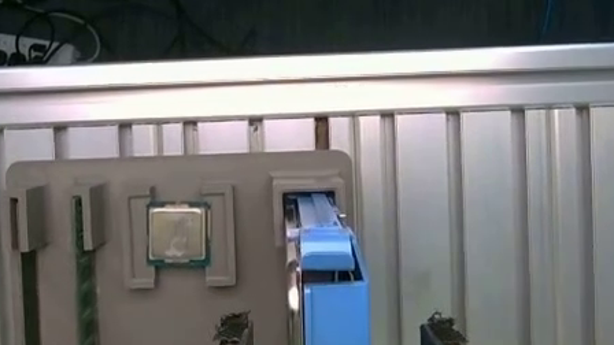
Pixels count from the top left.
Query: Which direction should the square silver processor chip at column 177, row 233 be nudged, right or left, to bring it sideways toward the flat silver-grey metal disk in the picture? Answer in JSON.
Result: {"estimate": "right"}
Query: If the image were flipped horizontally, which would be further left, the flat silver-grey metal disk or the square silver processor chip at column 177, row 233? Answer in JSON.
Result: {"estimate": "the flat silver-grey metal disk"}
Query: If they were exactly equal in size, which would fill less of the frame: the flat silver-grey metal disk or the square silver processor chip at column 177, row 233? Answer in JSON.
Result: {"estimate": "the square silver processor chip"}
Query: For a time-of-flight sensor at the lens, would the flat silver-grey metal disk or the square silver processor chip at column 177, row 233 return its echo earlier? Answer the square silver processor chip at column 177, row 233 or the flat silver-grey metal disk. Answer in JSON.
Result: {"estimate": "the flat silver-grey metal disk"}
